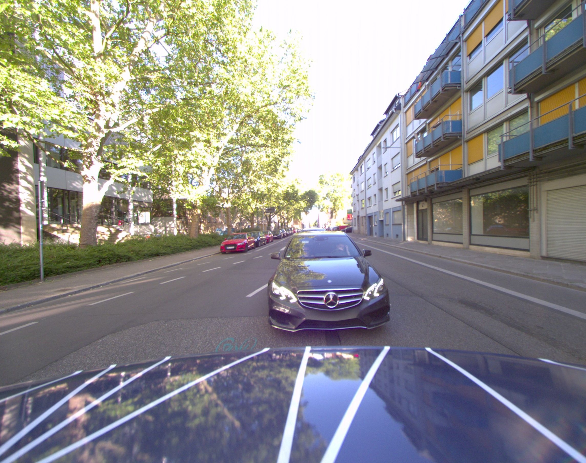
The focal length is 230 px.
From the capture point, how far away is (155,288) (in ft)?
25.0

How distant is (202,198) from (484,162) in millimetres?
17671

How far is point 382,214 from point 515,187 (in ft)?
62.3

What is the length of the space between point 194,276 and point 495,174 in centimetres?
1285

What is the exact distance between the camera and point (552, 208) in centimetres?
781

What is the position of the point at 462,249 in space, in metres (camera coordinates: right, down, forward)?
(9.79, 1.05, 12.79)

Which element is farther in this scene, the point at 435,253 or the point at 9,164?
the point at 9,164

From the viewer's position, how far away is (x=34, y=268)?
820cm

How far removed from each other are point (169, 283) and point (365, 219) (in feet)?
112

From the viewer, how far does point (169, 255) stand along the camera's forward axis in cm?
1487

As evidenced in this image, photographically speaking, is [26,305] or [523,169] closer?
[26,305]

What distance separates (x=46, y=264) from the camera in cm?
843

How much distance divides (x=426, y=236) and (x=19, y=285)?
20658 millimetres

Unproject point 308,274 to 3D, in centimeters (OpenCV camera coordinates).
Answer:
(28, 71, 385)

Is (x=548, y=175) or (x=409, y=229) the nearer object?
(x=548, y=175)

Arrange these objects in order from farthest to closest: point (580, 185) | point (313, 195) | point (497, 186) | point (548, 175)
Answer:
point (313, 195) → point (497, 186) → point (548, 175) → point (580, 185)

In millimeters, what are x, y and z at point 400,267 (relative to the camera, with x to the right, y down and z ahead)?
(4436, 1457, 9233)

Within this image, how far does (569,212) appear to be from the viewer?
7.27 m

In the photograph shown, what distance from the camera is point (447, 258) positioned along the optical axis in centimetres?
1074

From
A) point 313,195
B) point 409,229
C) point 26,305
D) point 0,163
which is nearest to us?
point 26,305

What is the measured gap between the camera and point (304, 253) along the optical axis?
5312 mm

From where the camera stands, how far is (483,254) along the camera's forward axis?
36.5 feet

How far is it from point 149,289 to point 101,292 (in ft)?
4.79
